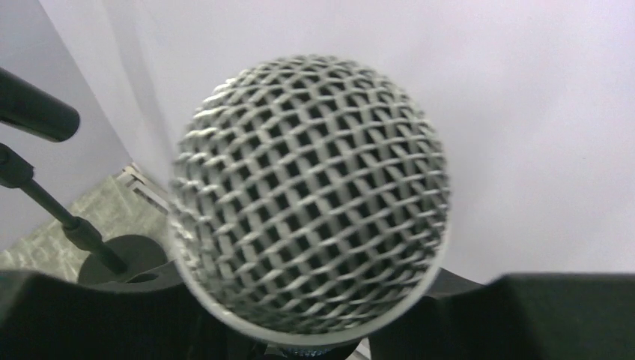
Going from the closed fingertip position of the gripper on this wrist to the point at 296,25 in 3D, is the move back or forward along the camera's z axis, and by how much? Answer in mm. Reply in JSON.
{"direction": "forward", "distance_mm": 33}

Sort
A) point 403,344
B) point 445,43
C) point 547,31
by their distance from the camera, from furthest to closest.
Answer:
point 445,43 > point 547,31 > point 403,344

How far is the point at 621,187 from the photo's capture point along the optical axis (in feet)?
0.471

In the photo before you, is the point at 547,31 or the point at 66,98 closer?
the point at 547,31

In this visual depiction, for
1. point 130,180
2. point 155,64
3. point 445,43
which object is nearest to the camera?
point 445,43

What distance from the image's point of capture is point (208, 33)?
0.743 feet

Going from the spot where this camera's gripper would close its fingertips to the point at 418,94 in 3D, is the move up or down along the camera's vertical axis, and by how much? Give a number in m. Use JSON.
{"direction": "up", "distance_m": 0.062}

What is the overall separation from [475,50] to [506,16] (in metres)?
0.017

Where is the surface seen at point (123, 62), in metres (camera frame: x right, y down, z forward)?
(-0.203, -0.118, 0.327)

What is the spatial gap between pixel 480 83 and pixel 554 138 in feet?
0.136

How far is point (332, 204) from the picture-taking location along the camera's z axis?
0.187 ft

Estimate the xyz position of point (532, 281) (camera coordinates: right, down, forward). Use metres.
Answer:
(0.022, 0.011, 0.033)

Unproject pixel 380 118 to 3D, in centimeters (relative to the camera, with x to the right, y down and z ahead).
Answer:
(1.1, -1.2, 6.3)

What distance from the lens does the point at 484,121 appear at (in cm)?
15.9

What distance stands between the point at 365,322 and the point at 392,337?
0.051ft

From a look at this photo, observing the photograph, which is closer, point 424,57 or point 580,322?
point 580,322

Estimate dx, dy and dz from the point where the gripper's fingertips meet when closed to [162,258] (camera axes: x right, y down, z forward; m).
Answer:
(-0.222, 0.094, 0.309)

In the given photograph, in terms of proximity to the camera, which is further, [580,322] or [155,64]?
[155,64]

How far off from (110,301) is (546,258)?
0.736ft

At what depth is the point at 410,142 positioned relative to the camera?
0.208 feet

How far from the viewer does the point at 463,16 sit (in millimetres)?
133

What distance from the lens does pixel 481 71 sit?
0.471 feet

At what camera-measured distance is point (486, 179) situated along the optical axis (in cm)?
18.0

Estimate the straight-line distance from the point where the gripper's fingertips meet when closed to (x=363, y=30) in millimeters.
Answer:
97

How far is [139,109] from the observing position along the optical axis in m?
0.386

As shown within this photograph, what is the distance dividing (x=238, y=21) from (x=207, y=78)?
0.075 metres
